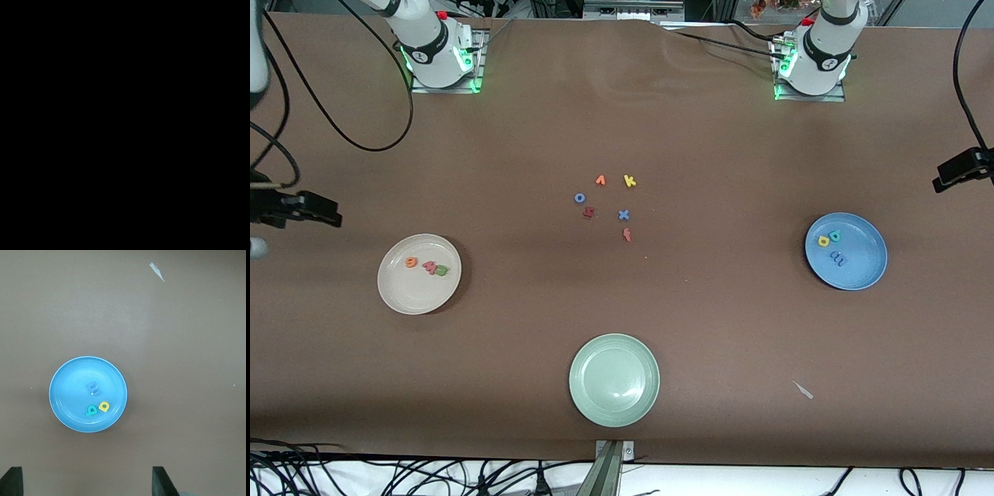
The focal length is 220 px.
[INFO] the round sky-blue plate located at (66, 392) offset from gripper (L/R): 8.3 cm left
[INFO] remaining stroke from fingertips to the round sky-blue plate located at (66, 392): 41.2 cm
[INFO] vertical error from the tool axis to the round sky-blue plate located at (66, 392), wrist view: 1.7 cm up
